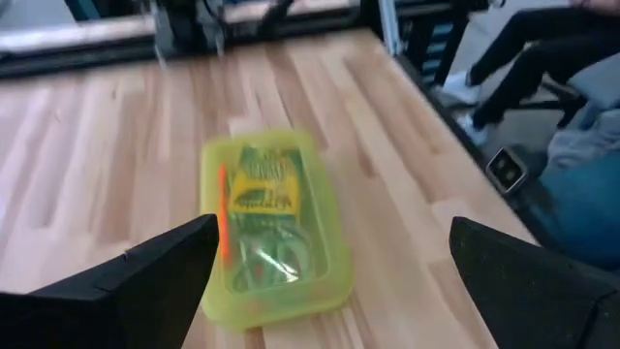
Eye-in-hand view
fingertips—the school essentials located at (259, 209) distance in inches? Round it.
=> 9
